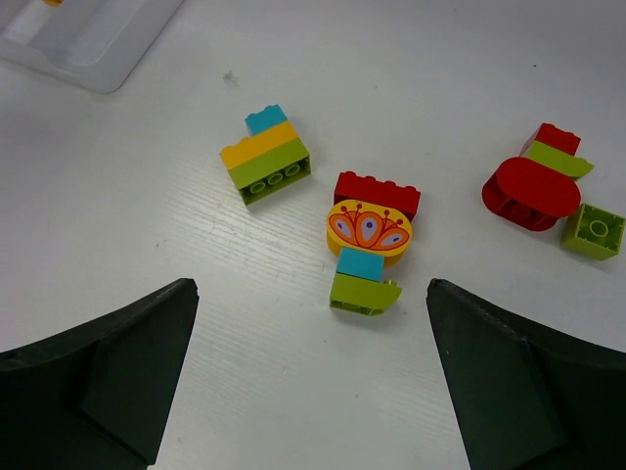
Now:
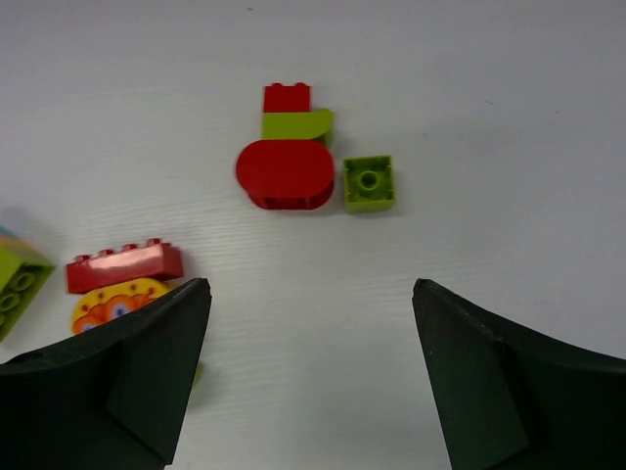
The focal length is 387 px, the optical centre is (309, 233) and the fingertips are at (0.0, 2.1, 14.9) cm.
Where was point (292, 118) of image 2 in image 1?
[557, 155]
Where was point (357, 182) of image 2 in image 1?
[587, 225]
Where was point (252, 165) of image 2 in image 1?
[512, 172]
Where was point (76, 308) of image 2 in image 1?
[336, 206]
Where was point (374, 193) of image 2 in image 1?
[599, 240]
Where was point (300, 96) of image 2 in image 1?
[569, 142]
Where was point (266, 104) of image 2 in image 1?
[539, 135]
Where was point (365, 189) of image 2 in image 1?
[593, 233]
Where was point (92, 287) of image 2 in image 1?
[354, 197]
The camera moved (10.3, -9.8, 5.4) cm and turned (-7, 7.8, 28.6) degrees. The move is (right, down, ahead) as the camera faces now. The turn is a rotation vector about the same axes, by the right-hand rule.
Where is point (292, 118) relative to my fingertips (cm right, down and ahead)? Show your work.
Match in image 1: (557, 155)
Lens distortion: small
Corrected for the turn = (557, 155) rotated by (7, -7.8, -28.6) degrees = (424, 17)
Disparity in x = 424 − 292 = 132 px
Pixels from centre = 424 − 309 = 115 px
Depth = (focal length × move right − pixels from centre × move ahead) ÷ disparity = (387 × 10.3 − 115 × 5.4) ÷ 132 = (3986.1 − 621) ÷ 132 = 3365.1 ÷ 132 = 25.5 cm
Right of the camera = (x − centre x) × depth ÷ focal length = (292 − 309) × 25.5 ÷ 387 = -1.1 cm
Down from the camera = (y − centre y) × depth ÷ focal length = (118 − 233) × 25.5 ÷ 387 = -7.6 cm
Offset = (right, down, depth) − fingertips = (-1.1, -7.6, 25.5) − (0.0, 2.1, 14.9) = (-1.1, -9.7, 10.6) cm
Would the fingertips close on that exact spot? no
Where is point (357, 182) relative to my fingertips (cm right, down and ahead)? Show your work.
Match in image 1: (587, 225)
Lens distortion: small
Corrected for the turn = (587, 225) rotated by (7, -7.8, -28.6) degrees = (476, 68)
Disparity in x = 476 − 357 = 119 px
Pixels from centre = 476 − 309 = 167 px
Depth = (focal length × move right − pixels from centre × move ahead) ÷ disparity = (387 × 10.3 − 167 × 5.4) ÷ 119 = (3986.1 − 901.8) ÷ 119 = 3084.3 ÷ 119 = 25.9 cm
Right of the camera = (x − centre x) × depth ÷ focal length = (357 − 309) × 25.9 ÷ 387 = 3.2 cm
Down from the camera = (y − centre y) × depth ÷ focal length = (182 − 233) × 25.9 ÷ 387 = -3.4 cm
Offset = (right, down, depth) − fingertips = (3.2, -3.4, 25.9) − (0.0, 2.1, 14.9) = (3.2, -5.5, 11.0) cm
Would the fingertips close on that exact spot? no
